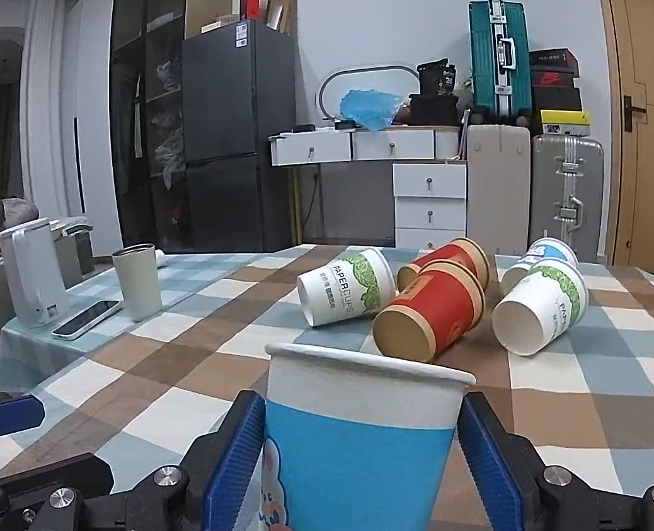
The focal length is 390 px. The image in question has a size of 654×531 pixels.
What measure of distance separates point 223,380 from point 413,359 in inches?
6.09

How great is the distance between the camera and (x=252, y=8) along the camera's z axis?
209.7 centimetres

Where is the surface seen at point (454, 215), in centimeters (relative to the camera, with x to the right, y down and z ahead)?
(61.0, -24.8, 178.6)

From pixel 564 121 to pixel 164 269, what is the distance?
186.6cm

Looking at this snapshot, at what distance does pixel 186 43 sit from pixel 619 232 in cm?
290.2

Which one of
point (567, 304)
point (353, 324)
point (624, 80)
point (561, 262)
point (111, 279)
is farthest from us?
point (624, 80)

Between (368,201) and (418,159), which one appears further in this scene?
(368,201)

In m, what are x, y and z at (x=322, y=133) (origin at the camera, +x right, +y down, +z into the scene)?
(-0.028, -0.664, 1.859)

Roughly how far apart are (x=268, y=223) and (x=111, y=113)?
1523 millimetres

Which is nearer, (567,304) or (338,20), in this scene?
(567,304)

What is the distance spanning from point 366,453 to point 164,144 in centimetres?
258.4

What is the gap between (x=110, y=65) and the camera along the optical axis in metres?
2.21

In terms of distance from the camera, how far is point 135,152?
2.37 m

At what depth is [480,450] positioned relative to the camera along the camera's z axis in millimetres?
88

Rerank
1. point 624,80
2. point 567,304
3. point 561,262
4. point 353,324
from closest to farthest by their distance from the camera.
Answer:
point 567,304 → point 561,262 → point 353,324 → point 624,80

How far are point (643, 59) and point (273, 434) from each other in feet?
9.52

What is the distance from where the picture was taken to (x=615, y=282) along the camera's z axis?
45.4 cm

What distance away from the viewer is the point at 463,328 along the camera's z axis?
1.008 ft

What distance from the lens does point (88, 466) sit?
10.3 centimetres

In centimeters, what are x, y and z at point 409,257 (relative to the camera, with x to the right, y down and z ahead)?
(13.6, -1.4, 62.9)

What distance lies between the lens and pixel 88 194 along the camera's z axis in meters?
2.56

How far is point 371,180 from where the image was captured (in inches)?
89.53

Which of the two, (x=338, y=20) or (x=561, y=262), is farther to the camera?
(x=338, y=20)
